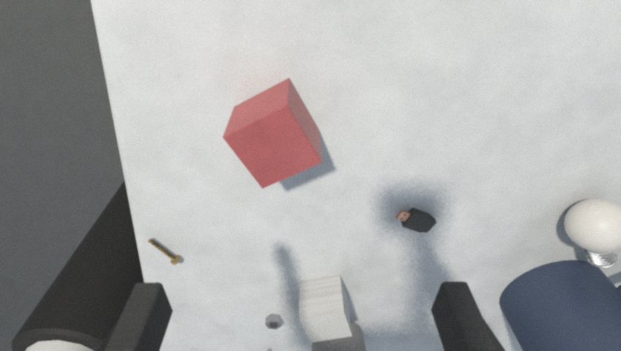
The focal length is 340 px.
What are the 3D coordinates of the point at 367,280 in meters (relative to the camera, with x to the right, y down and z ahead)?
(0.046, 0.085, 0.277)

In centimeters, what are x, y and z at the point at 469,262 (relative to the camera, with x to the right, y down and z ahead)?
(12.3, 6.7, 26.6)

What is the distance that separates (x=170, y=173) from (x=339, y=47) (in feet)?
0.41

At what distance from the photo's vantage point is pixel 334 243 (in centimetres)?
25.1

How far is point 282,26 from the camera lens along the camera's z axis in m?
0.16

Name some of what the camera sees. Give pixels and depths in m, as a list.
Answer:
- plug [416, 220]: 0.230 m
- bulb [596, 229]: 0.209 m
- mug [564, 308]: 0.243 m
- block [274, 134]: 0.158 m
- bolt [173, 258]: 0.250 m
- nut [273, 321]: 0.296 m

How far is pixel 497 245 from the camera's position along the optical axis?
25.6cm

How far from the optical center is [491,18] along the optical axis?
163mm

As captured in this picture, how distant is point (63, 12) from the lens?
101.6 centimetres

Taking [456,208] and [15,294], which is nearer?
[456,208]

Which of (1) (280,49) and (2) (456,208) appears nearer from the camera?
(1) (280,49)

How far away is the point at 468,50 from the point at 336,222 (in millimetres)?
132

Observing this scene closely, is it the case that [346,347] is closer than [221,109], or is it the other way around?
[221,109]

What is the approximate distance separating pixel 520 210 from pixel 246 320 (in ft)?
0.78

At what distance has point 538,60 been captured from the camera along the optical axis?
0.17m

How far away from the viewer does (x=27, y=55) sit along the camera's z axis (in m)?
1.08

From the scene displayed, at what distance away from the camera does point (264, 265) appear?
26.3 centimetres

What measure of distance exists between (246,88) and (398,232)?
0.478 feet
